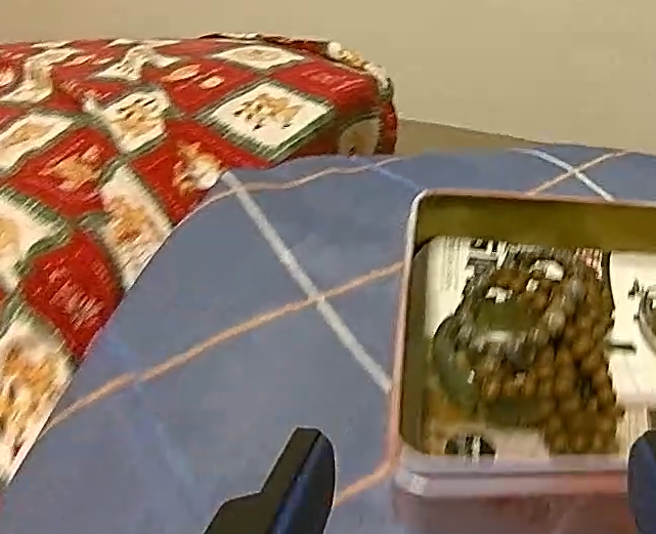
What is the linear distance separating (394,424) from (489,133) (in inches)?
54.66

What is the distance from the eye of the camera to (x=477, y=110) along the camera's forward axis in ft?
4.733

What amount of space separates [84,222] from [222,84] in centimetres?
20.5

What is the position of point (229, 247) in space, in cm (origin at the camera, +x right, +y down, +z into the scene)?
(-5.0, -1.0, 31.7)

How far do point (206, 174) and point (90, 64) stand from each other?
303 mm

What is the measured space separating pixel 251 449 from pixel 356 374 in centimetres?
5.6

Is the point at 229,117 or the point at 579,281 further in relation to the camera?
the point at 229,117

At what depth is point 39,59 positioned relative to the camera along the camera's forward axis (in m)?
0.652

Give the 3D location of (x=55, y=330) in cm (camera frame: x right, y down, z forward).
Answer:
(-13.9, 3.0, 29.5)

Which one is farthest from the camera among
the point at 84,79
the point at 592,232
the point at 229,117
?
the point at 84,79

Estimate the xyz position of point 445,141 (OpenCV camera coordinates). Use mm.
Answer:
(285, -310, 1523)

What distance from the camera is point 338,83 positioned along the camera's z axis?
0.534m

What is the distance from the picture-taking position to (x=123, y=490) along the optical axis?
0.712ft

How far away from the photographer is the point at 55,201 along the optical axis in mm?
372

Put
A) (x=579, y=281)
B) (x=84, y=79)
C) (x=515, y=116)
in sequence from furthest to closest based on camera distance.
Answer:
(x=515, y=116), (x=84, y=79), (x=579, y=281)

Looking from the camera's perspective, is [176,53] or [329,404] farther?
[176,53]

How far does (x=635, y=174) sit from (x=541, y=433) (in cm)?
21.4

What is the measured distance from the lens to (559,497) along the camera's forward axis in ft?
0.573

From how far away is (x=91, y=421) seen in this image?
241 millimetres

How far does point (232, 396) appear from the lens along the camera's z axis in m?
0.251

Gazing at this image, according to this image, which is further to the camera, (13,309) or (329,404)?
(13,309)

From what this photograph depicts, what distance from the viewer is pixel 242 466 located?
0.226m

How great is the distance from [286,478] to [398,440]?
8.8 cm
